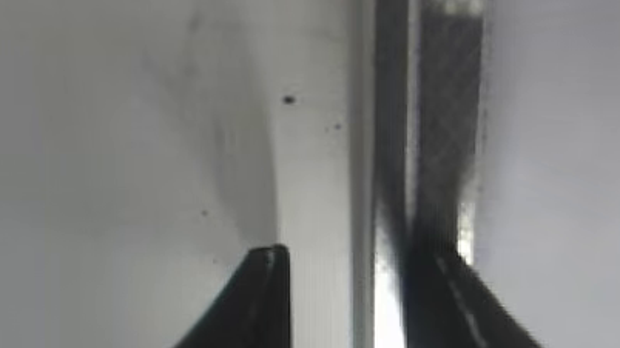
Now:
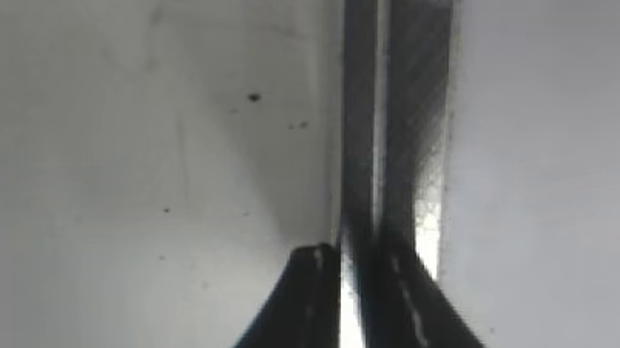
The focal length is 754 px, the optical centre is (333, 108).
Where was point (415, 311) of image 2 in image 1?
on the gripper
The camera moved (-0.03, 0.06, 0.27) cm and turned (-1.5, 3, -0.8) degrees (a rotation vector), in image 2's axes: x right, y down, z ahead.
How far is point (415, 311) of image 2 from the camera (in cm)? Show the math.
In image 1: it moves with the camera, so can't triangulate
Estimated depth ≈ 9.5 cm
